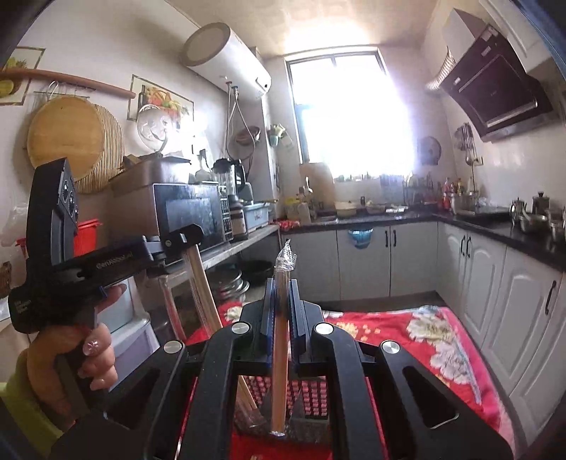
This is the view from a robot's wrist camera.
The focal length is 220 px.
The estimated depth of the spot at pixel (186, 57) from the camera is 1005 millimetres.
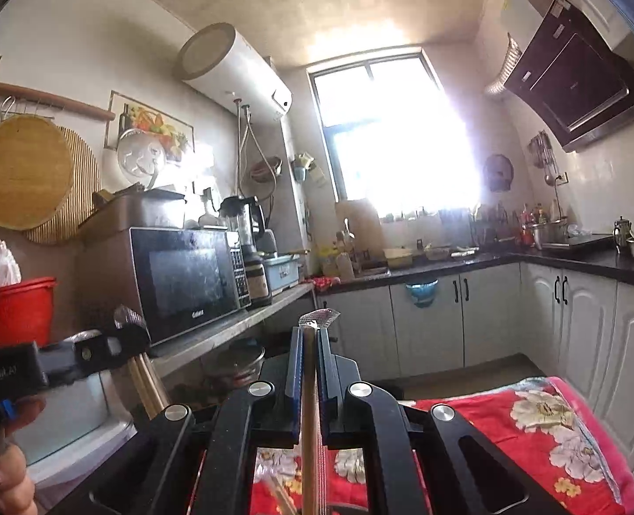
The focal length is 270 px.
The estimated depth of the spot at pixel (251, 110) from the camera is 1530 millimetres.
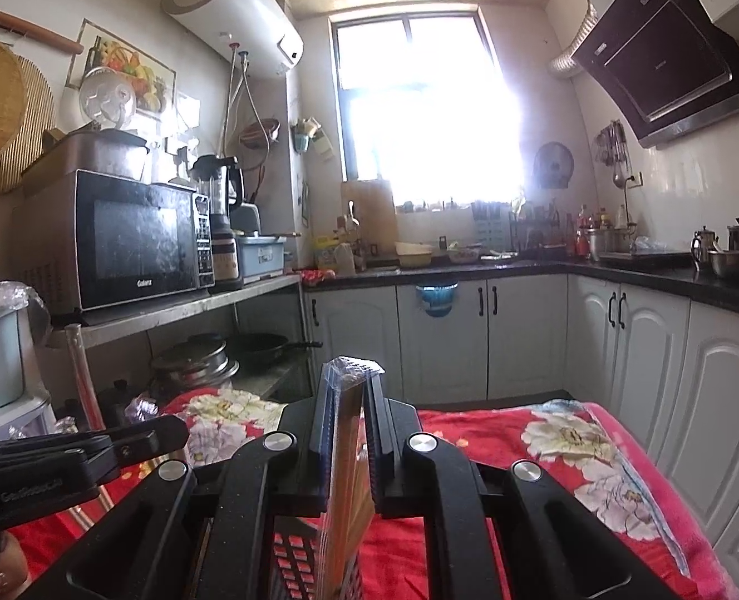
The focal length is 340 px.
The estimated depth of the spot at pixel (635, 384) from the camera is 864 millimetres.
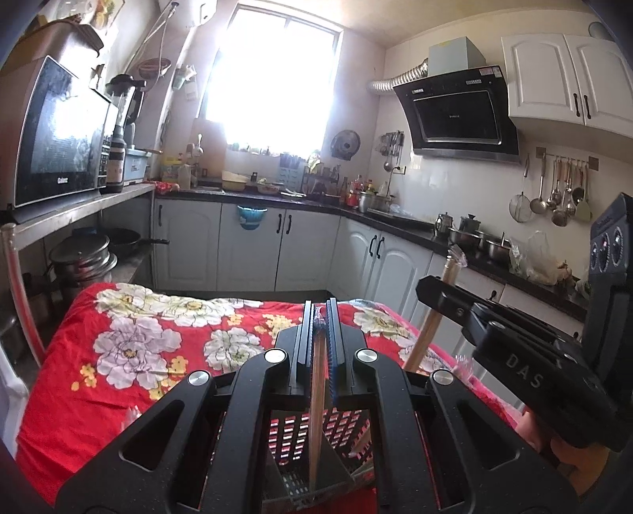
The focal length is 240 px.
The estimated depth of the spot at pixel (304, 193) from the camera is 2019 millimetres.
